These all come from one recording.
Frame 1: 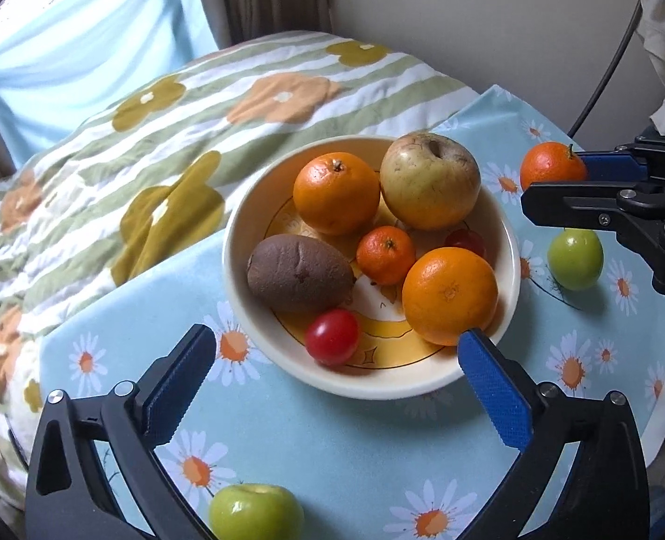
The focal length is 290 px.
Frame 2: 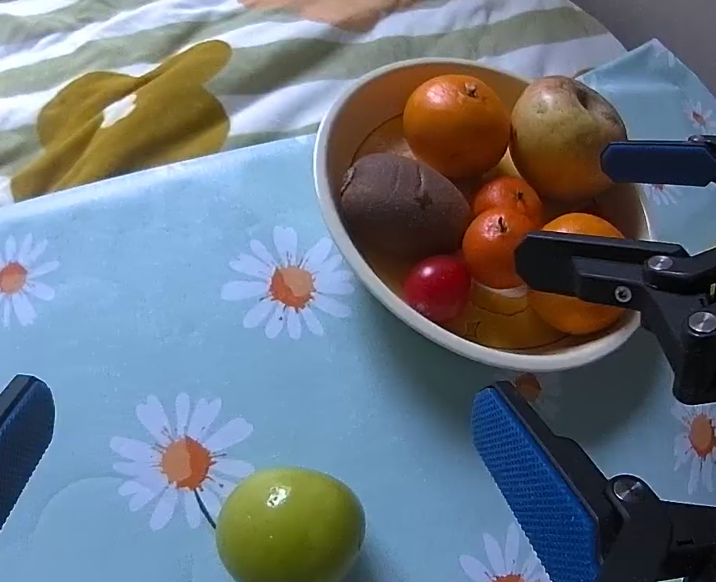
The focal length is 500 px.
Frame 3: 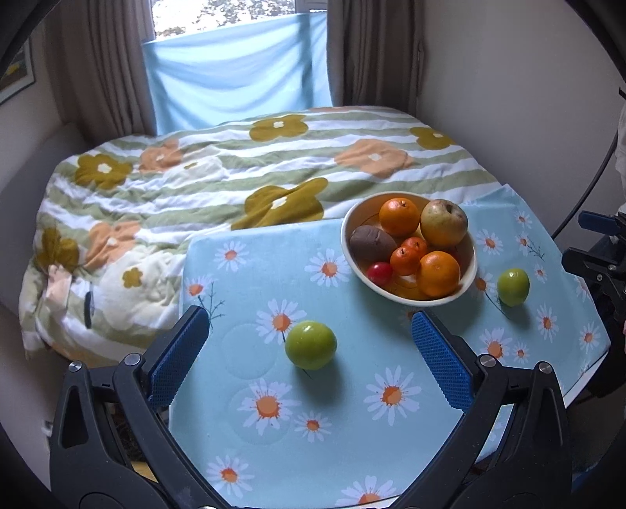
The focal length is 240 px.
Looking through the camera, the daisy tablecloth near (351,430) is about 18.5 centimeters away.
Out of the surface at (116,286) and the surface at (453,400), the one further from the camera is the surface at (116,286).
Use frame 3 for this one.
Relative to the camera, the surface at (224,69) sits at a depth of 108.3 centimeters.
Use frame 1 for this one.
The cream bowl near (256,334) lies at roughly 14.8 centimeters from the camera.
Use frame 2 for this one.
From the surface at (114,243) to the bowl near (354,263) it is 12.2 centimeters.
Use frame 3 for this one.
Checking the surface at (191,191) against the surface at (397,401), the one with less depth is the surface at (397,401).
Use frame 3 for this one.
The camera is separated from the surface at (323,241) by 34.9 centimeters.
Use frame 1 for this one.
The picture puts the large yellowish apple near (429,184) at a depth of 15.7 centimeters.
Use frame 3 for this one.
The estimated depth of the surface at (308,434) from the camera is 18.5 centimeters.
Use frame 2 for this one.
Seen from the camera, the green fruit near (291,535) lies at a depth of 14.0 centimeters.
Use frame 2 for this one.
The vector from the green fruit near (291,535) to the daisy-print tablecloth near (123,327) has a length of 12.6 centimeters.
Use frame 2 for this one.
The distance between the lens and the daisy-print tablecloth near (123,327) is 20.9 centimeters.
